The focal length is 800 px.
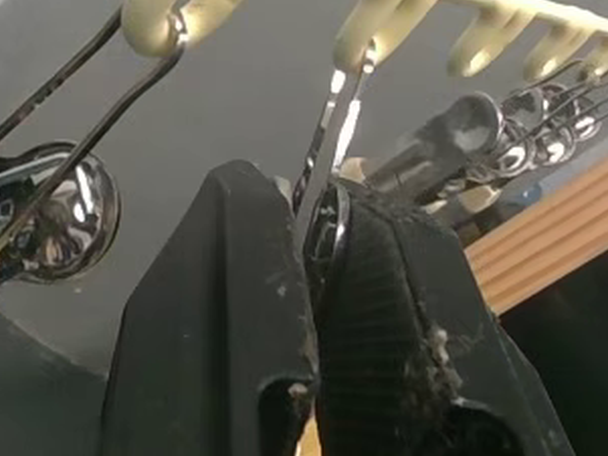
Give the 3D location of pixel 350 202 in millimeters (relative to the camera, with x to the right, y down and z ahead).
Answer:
(5, -3, 89)

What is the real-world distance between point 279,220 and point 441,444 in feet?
0.086

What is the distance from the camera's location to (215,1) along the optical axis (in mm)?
105

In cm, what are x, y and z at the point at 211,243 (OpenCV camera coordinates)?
(-0.9, 0.1, 7.7)

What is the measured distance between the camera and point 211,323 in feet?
0.223

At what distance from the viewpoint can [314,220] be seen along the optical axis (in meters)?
0.088

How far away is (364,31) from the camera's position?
11.7 centimetres

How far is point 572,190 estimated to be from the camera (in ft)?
1.578

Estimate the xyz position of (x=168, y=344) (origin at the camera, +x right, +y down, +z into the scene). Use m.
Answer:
(-0.011, 0.009, 0.066)

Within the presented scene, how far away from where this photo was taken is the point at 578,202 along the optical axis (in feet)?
1.581

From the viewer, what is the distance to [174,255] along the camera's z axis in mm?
77

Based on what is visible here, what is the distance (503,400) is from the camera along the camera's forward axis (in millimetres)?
66

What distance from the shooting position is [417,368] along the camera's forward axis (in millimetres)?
70
